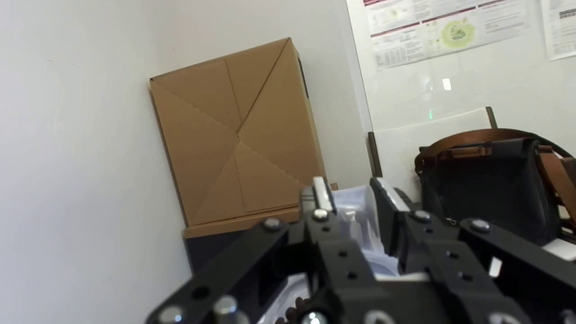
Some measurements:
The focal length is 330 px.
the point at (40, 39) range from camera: 67.9 cm.
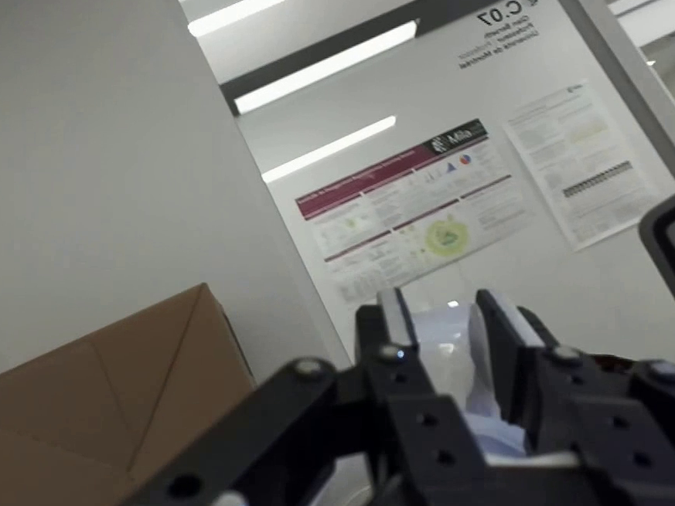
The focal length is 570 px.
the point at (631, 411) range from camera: 10.0 cm.
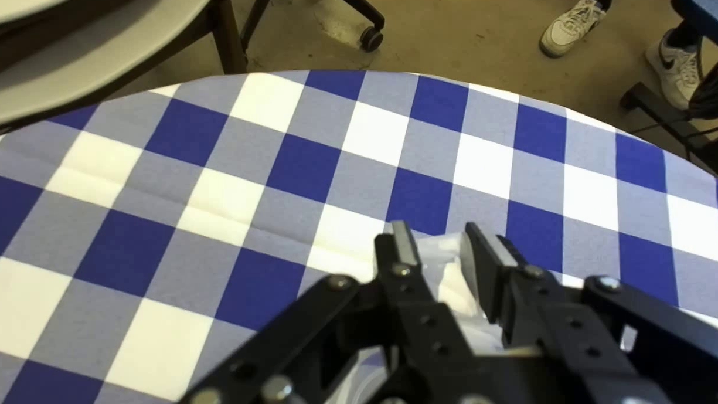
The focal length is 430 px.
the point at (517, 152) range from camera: 32.2 cm.
